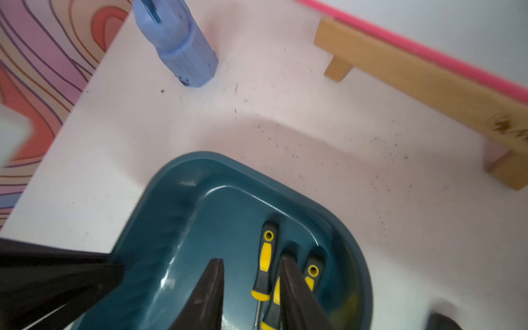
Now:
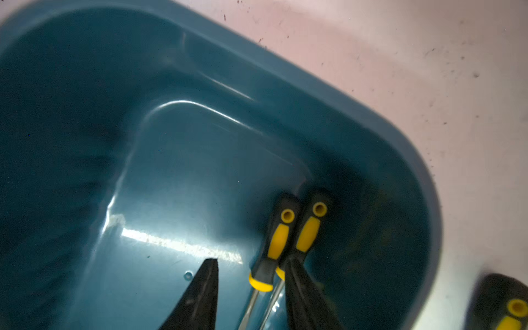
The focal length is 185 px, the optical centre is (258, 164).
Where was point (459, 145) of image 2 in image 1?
[401, 207]
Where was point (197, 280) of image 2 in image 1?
on the gripper
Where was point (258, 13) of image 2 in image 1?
[258, 110]
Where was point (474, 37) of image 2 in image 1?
[403, 131]
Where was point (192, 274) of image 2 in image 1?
hidden
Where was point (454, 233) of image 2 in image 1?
[405, 278]
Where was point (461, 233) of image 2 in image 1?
[410, 278]
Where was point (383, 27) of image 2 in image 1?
[341, 122]
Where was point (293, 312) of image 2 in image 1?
on the gripper
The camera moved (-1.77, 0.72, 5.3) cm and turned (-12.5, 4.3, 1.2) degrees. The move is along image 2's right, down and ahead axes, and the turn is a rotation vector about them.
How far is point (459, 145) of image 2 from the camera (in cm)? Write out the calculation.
In image 1: (401, 207)
Lens distortion: small
With the camera's turn undone = (401, 207) rotated by (12.5, -4.3, -1.2) degrees = (377, 162)
Shift in x = 377 − 459 = -82 px
Pixels from centre = 377 − 258 = 119 px
Depth = (focal length × move right − pixels from centre × move ahead) / shift = (185 × (-1.77) − 119 × 5.3) / (-82) = (-327.45 − 630.7) / (-82) = -958.15 / (-82) = 11.7 cm
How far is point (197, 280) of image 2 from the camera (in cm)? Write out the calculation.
In image 1: it moves with the camera, so can't triangulate
Estimated depth ≈ 7.6 cm
